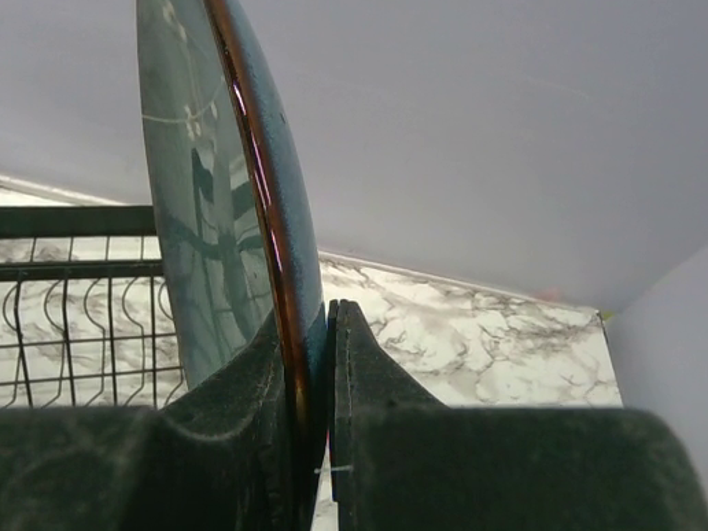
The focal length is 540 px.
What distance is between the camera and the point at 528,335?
2.300 ft

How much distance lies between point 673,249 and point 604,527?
738 millimetres

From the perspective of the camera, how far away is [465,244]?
67.4 cm

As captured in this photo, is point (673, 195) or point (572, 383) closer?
point (673, 195)

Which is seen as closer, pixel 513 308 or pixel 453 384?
pixel 453 384

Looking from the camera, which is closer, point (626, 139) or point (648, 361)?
point (626, 139)

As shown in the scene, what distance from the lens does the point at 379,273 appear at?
688mm

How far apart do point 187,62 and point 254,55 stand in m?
0.104

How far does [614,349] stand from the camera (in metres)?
0.752

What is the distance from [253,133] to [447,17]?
39.9cm

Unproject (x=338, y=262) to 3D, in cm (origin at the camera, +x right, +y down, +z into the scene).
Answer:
(-2.0, -0.4, 68.0)

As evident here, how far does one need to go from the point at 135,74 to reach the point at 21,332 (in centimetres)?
27.2

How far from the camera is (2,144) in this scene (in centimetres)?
57.5

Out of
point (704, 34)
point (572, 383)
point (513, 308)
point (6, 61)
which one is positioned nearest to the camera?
point (704, 34)

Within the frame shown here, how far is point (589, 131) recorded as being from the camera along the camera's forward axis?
1.730 ft

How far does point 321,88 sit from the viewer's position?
0.502 meters

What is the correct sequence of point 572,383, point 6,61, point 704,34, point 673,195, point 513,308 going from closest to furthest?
point 704,34, point 6,61, point 673,195, point 572,383, point 513,308

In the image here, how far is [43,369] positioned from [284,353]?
1.621 feet

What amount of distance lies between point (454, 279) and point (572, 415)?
0.699 meters

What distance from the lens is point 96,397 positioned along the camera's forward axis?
1.652 feet

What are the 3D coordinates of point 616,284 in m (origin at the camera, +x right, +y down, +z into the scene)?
(0.353, 0.025, 0.726)

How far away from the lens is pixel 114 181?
0.613m

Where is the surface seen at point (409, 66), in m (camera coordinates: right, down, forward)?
(0.050, -0.180, 0.480)
